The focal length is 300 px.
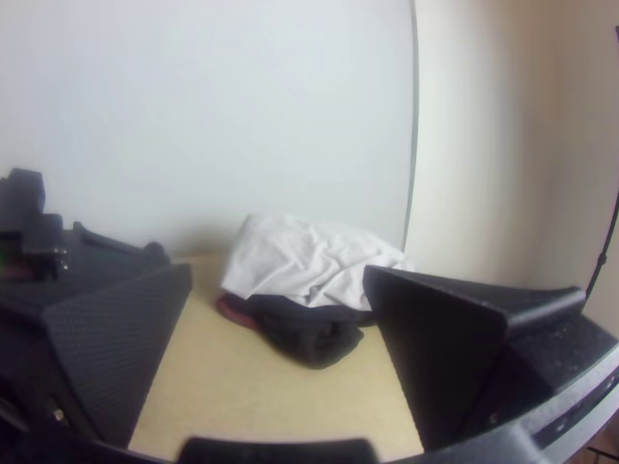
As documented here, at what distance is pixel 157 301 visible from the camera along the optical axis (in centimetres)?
7.8

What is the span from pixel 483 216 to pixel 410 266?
809mm

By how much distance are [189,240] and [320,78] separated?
52.9 cm

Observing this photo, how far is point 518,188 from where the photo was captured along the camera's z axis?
3.417 ft

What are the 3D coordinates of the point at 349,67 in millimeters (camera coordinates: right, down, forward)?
(110, -411, 660)

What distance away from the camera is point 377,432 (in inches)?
10.40

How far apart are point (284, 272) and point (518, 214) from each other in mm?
1215

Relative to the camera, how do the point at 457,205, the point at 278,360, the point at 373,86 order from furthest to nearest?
the point at 457,205 > the point at 373,86 > the point at 278,360

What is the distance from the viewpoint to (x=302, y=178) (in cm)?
74.6

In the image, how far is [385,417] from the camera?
0.283 meters

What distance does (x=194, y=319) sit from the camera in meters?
0.432

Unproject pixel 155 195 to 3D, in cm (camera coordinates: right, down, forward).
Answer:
(-37.6, -8.3, 64.9)

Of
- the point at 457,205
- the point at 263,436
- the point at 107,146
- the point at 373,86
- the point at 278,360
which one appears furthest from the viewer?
the point at 457,205

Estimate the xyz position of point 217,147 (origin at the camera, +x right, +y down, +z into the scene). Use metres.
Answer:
(-0.216, -0.197, 0.650)

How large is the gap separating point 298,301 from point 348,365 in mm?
116

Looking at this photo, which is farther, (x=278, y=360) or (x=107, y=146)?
(x=107, y=146)

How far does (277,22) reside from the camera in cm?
56.3

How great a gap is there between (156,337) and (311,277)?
1.147ft

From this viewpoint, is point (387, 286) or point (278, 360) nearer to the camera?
point (387, 286)

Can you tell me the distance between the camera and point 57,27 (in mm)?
379

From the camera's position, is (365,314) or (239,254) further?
(239,254)

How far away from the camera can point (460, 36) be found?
70.2cm

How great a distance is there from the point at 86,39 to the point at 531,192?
5.657 feet
